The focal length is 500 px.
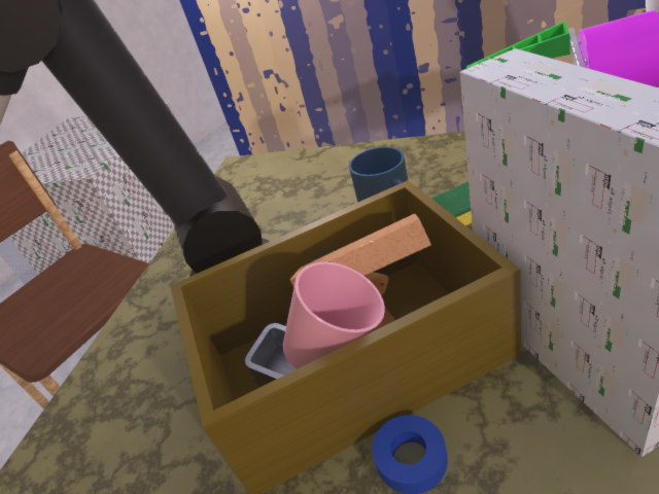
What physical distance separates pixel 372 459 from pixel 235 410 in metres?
0.150

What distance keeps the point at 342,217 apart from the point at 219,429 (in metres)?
0.273

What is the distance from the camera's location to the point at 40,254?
1979 mm

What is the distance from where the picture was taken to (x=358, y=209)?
0.585 meters

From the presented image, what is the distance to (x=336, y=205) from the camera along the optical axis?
0.822m

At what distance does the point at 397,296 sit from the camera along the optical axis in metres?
0.623

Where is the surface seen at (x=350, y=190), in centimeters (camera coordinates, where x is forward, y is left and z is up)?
(84.6, -3.5, 9.4)

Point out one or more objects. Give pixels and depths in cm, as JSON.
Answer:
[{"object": "box", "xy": [379, 247], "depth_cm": 50.0}, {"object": "cup", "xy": [333, 304], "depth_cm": 50.6}]

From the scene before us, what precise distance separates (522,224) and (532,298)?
8.0cm

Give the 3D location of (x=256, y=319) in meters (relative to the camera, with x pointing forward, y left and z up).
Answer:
(0.610, 0.088, -0.088)

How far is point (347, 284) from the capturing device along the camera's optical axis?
49.4 cm

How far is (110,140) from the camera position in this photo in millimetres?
541

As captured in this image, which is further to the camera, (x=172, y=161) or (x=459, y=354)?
(x=172, y=161)

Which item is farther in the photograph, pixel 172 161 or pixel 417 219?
pixel 172 161

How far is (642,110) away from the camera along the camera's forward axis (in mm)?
308

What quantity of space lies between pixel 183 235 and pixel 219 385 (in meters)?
0.194

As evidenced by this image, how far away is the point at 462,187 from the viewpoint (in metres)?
0.728
